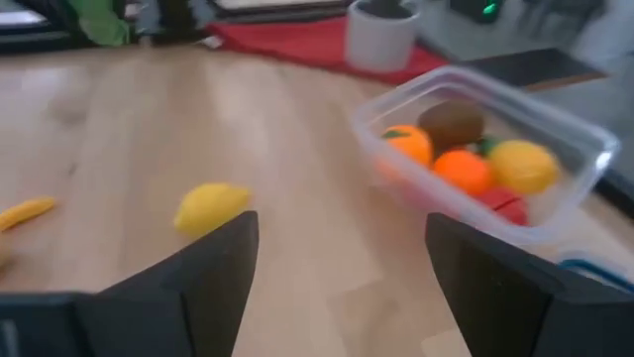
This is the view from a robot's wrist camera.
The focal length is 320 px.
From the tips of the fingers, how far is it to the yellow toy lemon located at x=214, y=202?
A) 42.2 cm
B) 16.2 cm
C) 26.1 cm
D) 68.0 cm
B)
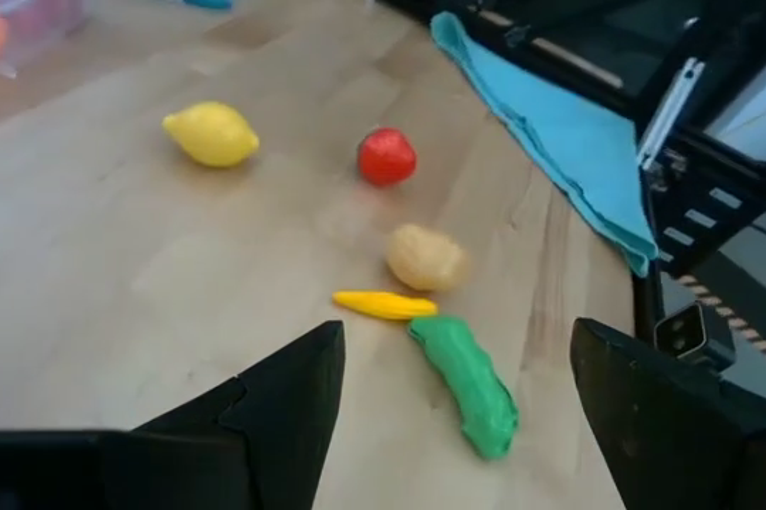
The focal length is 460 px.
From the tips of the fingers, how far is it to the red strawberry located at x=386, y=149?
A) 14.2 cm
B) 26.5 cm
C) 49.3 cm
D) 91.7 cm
B)
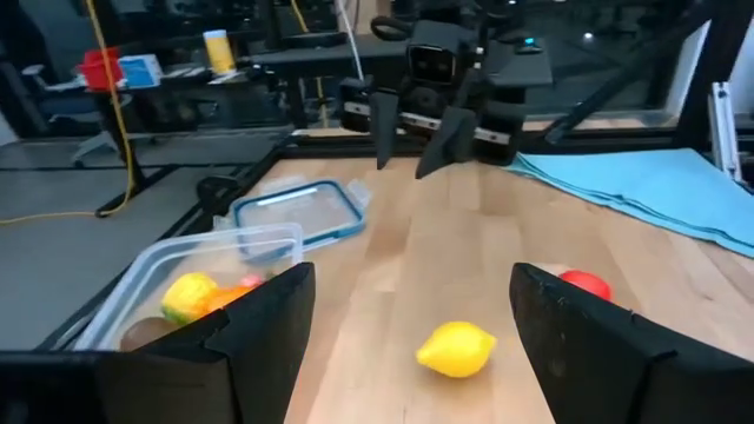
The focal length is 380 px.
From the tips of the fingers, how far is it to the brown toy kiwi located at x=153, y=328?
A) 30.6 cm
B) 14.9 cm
A)
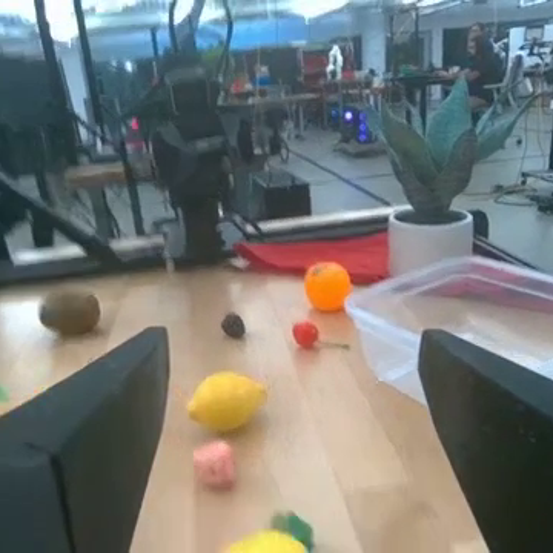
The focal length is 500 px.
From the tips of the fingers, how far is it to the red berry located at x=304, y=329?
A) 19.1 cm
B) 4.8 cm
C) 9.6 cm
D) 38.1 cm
D)
